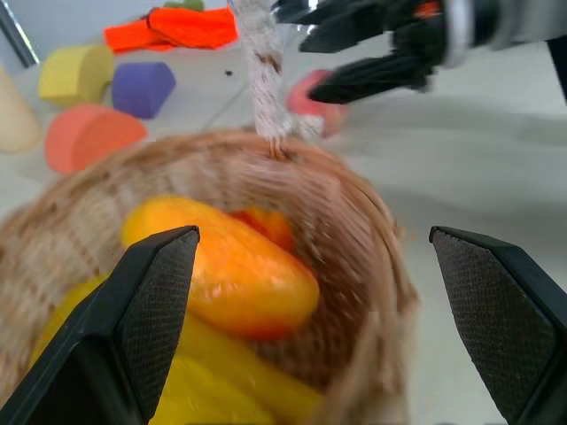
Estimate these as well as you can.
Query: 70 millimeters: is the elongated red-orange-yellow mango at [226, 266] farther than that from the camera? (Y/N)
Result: Y.
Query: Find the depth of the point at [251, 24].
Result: 162 millimeters.
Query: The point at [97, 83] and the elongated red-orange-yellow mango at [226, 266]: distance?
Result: 441 millimeters.
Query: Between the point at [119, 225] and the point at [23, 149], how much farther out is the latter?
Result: 190 millimeters.
